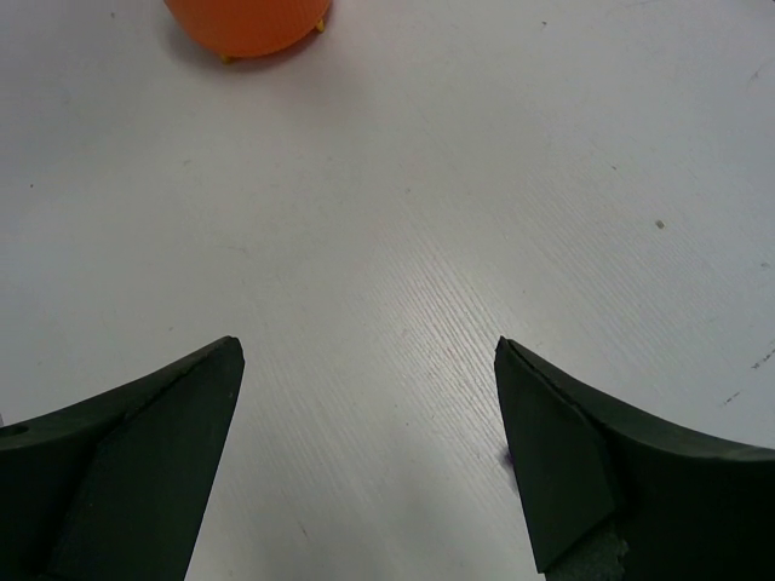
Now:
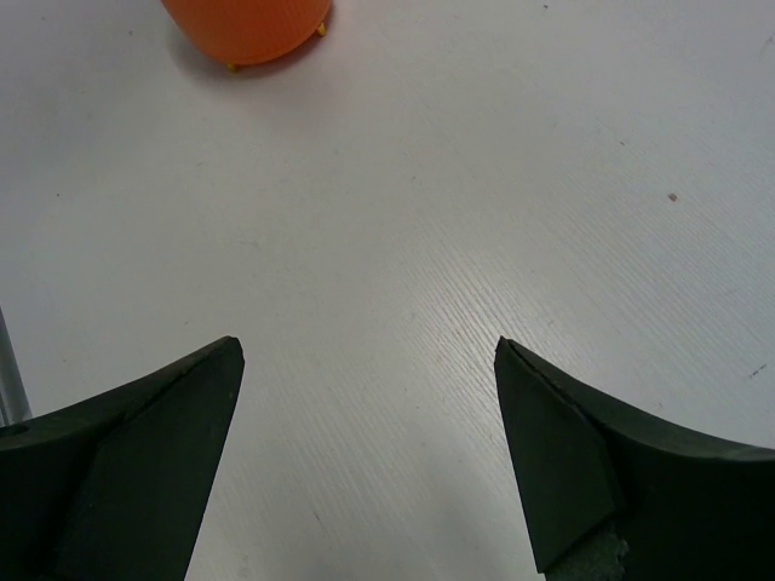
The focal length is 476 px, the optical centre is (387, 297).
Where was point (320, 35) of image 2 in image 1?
[318, 31]
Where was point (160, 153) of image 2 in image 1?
[145, 146]
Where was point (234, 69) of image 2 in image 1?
[227, 61]
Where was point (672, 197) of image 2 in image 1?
[659, 225]
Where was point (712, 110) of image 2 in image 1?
[701, 141]
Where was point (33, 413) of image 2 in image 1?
[3, 417]
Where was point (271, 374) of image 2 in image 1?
[260, 385]
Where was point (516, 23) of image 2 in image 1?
[516, 37]
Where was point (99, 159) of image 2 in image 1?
[78, 148]
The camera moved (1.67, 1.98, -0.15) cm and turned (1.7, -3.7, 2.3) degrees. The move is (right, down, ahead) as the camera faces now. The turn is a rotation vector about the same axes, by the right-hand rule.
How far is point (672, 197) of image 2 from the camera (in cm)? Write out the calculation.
Same point in image 1: (659, 225)
Lens distortion: small
Corrected for the turn = (659, 225) rotated by (-1.7, 3.7, -2.3) degrees = (697, 225)
Shift in y = 225 − 197 = 28 px
Pixels from centre = 225 − 297 = -72 px
Depth = (focal length × move down − pixels from centre × move ahead) / shift = (476 × 1.98 − (-72) × (-0.15)) / 28 = (942.48 − 10.8) / 28 = 931.68 / 28 = 33.3 cm
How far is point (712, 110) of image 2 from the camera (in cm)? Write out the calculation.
Same point in image 1: (701, 141)
Lens distortion: small
Corrected for the turn = (701, 141) rotated by (-1.7, 3.7, -2.3) degrees = (737, 136)
Shift in y = 136 − 110 = 26 px
Pixels from centre = 136 − 297 = -161 px
Depth = (focal length × move down − pixels from centre × move ahead) / shift = (476 × 1.98 − (-161) × (-0.15)) / 26 = (942.48 − 24.15) / 26 = 918.33 / 26 = 35.3 cm
